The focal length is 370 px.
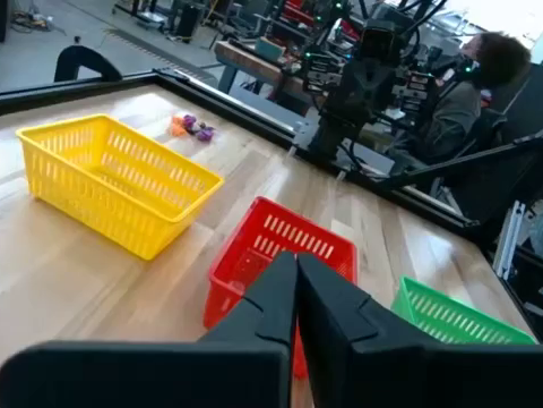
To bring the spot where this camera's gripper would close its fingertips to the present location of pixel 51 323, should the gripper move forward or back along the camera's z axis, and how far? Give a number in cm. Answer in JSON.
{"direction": "forward", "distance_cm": 11.7}

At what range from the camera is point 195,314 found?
0.935 feet

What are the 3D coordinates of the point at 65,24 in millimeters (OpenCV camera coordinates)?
(-2296, -1994, 4013)

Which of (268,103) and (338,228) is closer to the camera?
(338,228)

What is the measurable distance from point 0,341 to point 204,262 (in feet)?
0.555

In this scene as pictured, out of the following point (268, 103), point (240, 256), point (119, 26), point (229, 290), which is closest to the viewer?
point (229, 290)

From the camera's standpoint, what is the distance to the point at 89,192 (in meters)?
0.286

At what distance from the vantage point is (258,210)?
37.6cm

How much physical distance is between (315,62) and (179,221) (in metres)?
0.371

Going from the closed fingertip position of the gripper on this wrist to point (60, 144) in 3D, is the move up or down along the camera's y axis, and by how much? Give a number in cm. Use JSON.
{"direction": "up", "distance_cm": 7.5}

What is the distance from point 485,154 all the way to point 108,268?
0.663 meters

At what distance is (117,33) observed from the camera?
14.915 feet

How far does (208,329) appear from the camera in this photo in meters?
0.275

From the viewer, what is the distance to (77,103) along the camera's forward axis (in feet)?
1.671

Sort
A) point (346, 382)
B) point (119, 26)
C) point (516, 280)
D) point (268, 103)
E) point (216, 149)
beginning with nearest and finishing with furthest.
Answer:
point (346, 382), point (216, 149), point (516, 280), point (268, 103), point (119, 26)

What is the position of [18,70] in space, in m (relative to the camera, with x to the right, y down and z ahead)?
(-1.821, -0.957, 2.590)

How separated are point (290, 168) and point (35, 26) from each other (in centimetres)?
407.7

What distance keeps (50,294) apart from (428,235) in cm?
60.4

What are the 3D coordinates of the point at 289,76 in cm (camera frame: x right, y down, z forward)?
(8.2, -59.7, 172.4)

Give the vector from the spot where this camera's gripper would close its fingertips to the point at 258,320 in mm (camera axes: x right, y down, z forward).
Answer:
(-11, 1, -44)

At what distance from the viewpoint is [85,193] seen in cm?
28.9

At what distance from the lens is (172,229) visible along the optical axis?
29.5 centimetres

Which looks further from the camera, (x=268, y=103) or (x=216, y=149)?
(x=268, y=103)

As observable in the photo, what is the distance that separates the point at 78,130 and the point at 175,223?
15.7cm

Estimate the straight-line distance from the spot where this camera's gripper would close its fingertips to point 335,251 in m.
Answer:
0.274

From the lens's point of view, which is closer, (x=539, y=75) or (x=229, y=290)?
(x=229, y=290)

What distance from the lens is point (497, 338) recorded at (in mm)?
370
